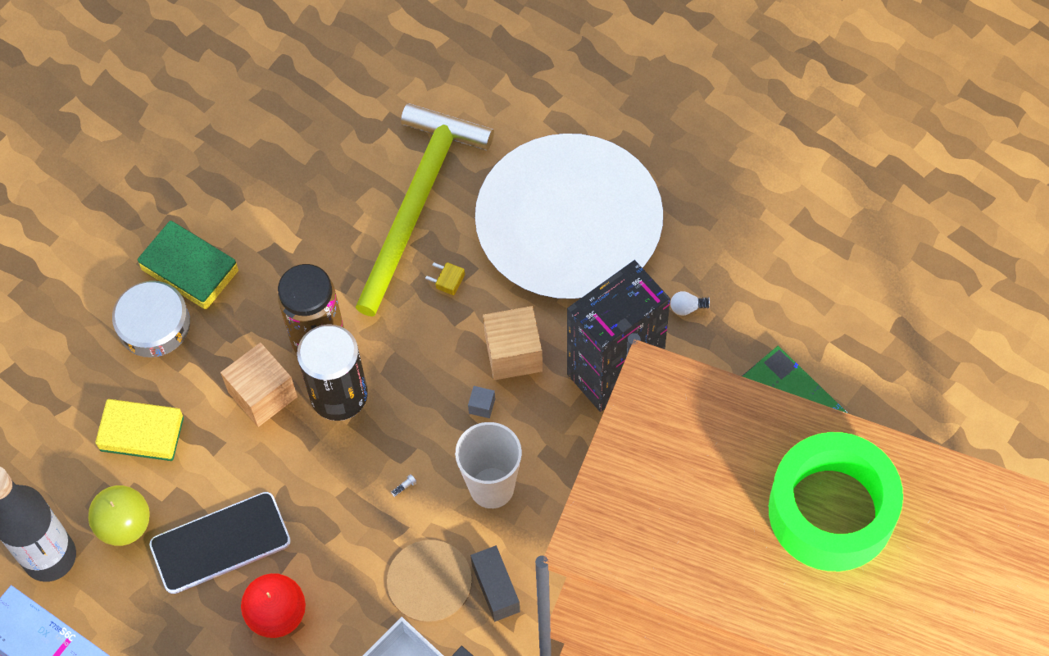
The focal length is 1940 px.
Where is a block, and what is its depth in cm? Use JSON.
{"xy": [495, 583], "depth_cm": 207.4}
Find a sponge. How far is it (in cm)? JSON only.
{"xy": [188, 264], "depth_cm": 226.0}
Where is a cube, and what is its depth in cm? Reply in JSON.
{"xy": [481, 402], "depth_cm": 217.8}
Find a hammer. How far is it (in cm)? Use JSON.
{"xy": [418, 192], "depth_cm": 229.6}
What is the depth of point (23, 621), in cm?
178.3
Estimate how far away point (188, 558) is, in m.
2.123
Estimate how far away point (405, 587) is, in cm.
210.8
